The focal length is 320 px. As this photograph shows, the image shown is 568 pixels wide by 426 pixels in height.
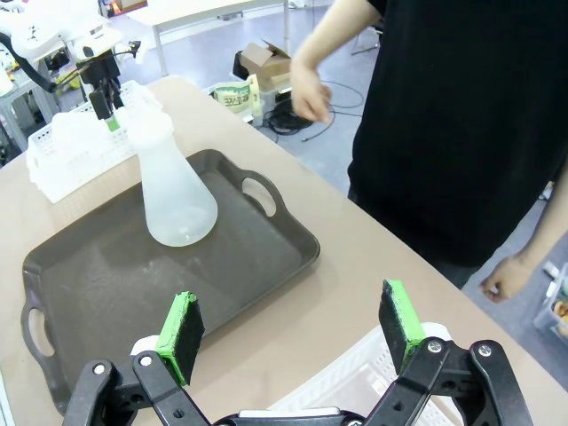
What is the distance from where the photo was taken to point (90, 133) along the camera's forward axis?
0.571 meters

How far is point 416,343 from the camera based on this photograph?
0.307 feet

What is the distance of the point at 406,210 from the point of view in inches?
20.74

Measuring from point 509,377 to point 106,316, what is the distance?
0.427 meters

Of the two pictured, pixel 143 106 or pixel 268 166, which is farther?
pixel 143 106

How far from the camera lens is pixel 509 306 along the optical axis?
3.984 feet

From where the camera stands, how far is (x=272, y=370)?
326mm

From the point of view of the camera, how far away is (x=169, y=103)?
2.301ft

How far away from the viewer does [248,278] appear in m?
0.398

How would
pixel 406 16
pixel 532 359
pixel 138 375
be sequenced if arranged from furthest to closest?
pixel 406 16 > pixel 532 359 > pixel 138 375

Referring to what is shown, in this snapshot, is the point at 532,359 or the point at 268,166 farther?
the point at 268,166

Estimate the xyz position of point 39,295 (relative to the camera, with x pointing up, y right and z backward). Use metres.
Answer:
(-0.113, -0.371, -0.375)

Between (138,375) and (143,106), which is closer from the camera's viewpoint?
(138,375)

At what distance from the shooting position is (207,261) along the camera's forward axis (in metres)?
0.415

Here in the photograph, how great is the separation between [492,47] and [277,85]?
2.009 m

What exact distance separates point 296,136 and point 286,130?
8.9cm

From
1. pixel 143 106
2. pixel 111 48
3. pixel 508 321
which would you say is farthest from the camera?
pixel 508 321

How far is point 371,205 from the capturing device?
1.988 ft

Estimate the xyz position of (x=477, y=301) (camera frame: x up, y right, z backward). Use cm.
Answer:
(-36.5, 87.0, -124.8)

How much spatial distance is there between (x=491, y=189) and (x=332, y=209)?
23.8 centimetres

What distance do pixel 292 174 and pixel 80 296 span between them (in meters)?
0.379

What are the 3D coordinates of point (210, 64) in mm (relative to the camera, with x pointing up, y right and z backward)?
(1581, -750, -2932)

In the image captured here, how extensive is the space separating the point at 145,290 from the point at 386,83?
1.503 feet
